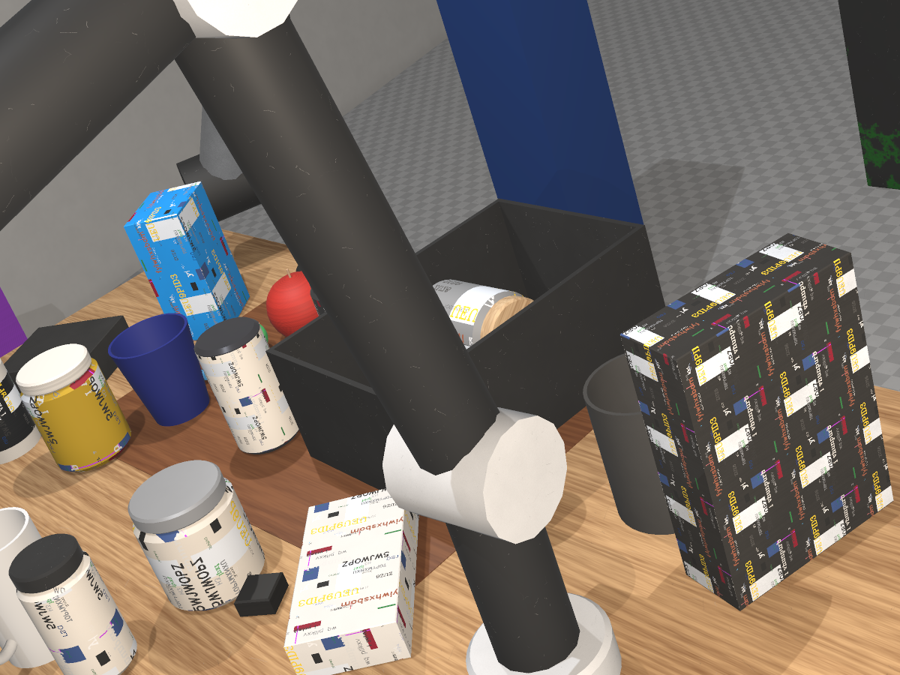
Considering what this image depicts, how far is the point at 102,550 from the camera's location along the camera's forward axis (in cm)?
121.0

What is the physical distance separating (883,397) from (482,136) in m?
1.647

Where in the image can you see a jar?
(73, 408)

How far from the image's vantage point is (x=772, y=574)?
90.5cm

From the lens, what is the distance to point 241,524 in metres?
1.079

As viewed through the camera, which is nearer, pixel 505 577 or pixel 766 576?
pixel 505 577

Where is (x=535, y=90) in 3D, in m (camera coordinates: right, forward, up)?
(0.158, 2.426, 0.457)

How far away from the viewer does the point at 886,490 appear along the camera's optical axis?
0.941 meters

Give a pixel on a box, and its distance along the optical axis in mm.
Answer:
(187, 257), 1484 mm

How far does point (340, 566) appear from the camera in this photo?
1.018 meters

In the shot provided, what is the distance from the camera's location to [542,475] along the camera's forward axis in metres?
0.798

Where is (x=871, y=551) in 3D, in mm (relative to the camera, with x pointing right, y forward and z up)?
(293, 912, -149)

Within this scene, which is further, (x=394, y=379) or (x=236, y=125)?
(x=394, y=379)

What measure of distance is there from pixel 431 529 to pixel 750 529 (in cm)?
30.1

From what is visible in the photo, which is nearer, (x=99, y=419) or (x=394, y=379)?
(x=394, y=379)

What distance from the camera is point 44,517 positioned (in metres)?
1.294

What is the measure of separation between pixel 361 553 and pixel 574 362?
266mm

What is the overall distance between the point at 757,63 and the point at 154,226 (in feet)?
10.208

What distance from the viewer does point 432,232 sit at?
3.806 meters
